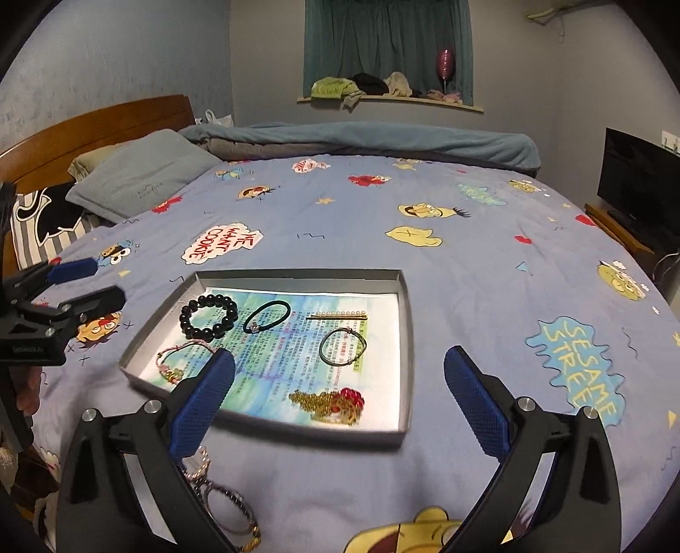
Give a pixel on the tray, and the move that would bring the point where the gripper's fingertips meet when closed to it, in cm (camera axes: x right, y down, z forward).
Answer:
[407, 323], offset (6.6, 0.5, 10.8)

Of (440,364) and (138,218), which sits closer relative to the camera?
(440,364)

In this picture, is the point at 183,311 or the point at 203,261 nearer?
the point at 183,311

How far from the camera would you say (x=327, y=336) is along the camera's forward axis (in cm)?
26.8

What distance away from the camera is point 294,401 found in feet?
0.68

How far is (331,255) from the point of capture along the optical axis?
0.40 meters

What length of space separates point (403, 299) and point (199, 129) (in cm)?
148.8

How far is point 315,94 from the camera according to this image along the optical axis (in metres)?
1.81

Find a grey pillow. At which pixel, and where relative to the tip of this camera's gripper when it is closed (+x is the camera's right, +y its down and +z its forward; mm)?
(140,174), offset (-749, -436, 607)

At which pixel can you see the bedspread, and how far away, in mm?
(467, 272), 341 mm

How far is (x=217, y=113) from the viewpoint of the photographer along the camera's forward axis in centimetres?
175.6

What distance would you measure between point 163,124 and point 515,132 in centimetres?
272.0

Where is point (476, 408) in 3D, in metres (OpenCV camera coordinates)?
(0.050, 0.046, 0.076)

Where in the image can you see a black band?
(267, 316)

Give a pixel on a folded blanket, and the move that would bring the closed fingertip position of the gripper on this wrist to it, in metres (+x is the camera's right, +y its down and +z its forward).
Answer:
[361, 138], offset (0.113, -0.655, 0.909)

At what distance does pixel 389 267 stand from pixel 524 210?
0.48 meters

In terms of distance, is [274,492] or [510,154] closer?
[274,492]

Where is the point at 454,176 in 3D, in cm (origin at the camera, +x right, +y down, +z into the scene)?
(39.7, -34.3, 76.7)

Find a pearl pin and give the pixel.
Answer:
(336,316)

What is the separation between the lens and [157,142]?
0.89 m

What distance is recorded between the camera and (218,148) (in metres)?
1.12

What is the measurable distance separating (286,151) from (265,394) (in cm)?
112.5

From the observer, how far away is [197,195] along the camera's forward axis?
73.2cm
